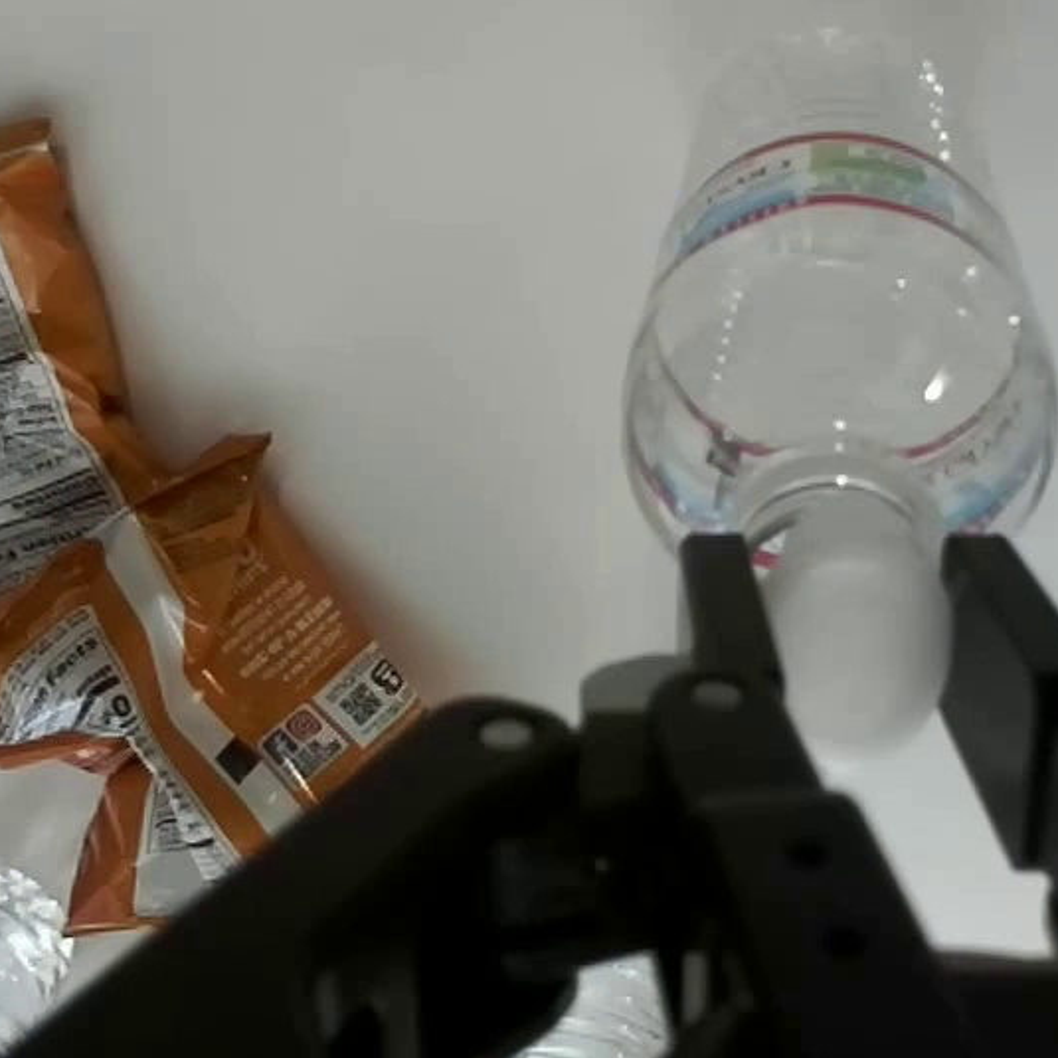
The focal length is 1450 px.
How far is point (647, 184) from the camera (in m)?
0.349
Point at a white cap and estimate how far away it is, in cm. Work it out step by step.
Location: (857, 604)
Opposite edges: (832, 490), (887, 744)
Size in the image = sqrt((887 - 832)^2 + (744 - 490)^2) = 260 px
True size ≈ 3.0 cm
Distance = focal length * true size / size in the image = 1450 * 3.0 / 260 = 16.7 cm
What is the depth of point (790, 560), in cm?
16.7
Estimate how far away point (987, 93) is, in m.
0.329
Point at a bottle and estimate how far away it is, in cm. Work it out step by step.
Location: (839, 386)
Opposite edges: (638, 328), (1052, 448)
Size in the image = sqrt((1052 - 638)^2 + (448 - 328)^2) = 431 px
True size ≈ 6.3 cm
Distance = focal length * true size / size in the image = 1450 * 6.3 / 431 = 21.2 cm
